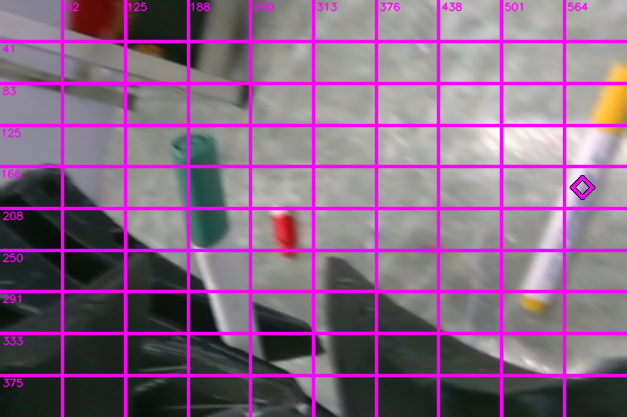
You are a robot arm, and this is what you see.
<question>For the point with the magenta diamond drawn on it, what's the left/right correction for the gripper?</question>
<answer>Right 0.160m.</answer>
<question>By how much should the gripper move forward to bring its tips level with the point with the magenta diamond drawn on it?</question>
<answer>0.087m.</answer>
